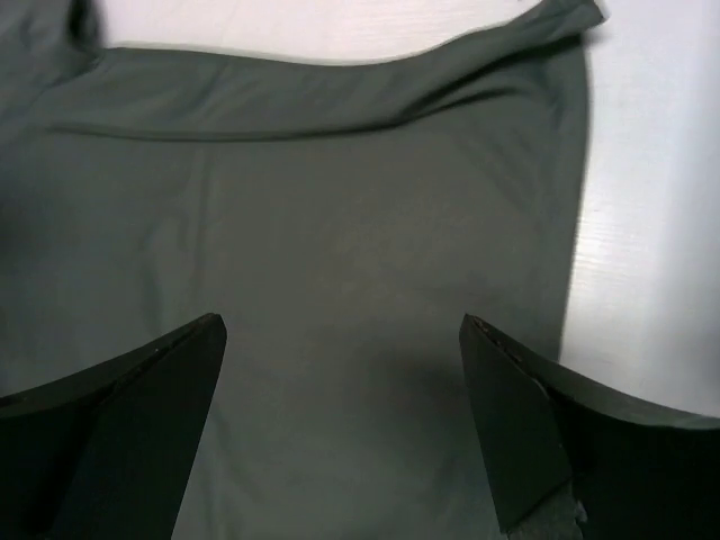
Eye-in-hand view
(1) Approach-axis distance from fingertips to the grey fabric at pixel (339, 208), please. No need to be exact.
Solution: 14 centimetres in the pointing direction.
